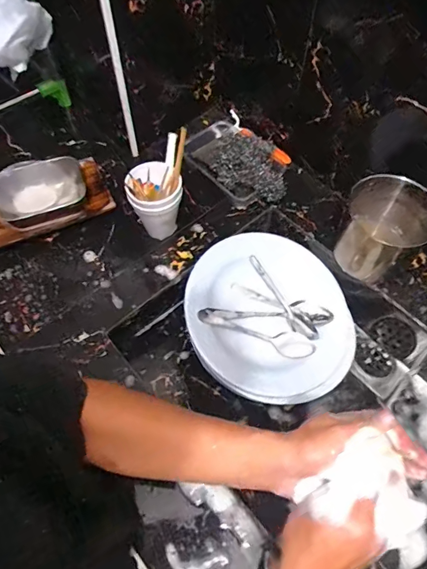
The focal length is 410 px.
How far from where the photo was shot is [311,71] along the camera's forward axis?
0.586 m

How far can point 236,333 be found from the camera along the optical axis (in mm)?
610

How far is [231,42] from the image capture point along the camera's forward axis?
2.162 feet

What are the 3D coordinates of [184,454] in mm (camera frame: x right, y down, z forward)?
(-29, 168, 415)

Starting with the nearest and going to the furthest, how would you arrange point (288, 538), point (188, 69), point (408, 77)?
point (288, 538), point (408, 77), point (188, 69)

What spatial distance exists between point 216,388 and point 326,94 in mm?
472

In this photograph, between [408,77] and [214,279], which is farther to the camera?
[214,279]

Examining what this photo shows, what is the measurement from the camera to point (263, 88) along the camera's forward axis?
0.693 m

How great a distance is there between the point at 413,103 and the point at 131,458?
0.531 metres

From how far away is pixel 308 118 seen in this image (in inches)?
25.05

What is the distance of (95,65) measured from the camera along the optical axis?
27.82 inches

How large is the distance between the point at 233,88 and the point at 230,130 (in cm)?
7.6

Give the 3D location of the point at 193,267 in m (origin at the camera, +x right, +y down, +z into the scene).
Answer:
(-0.030, -0.027, 0.618)

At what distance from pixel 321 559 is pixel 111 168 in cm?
65.2

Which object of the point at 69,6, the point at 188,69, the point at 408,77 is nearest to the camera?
the point at 408,77

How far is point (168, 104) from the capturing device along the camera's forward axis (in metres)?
0.704

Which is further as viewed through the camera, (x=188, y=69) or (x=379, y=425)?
(x=188, y=69)

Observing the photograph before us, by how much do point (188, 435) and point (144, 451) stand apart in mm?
47

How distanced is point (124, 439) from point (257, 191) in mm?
420

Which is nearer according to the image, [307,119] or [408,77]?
[408,77]

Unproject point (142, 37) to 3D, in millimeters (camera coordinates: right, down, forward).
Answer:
(-106, -370, 583)

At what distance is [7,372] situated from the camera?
52.7 centimetres

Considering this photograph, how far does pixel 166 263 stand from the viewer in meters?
0.628
